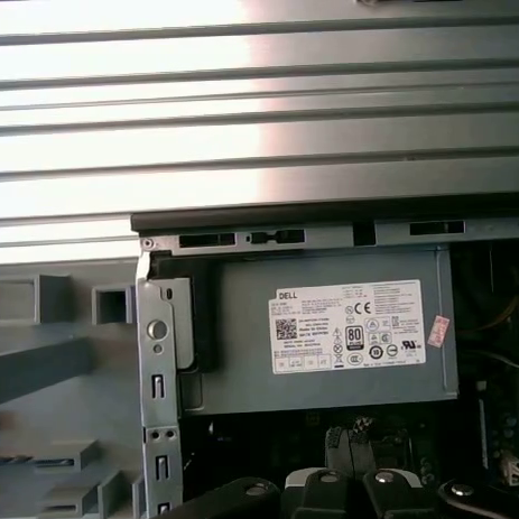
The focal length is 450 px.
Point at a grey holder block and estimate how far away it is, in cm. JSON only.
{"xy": [54, 307], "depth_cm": 35.2}
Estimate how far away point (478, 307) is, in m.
0.377
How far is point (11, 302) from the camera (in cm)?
37.0
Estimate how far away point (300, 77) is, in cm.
38.6
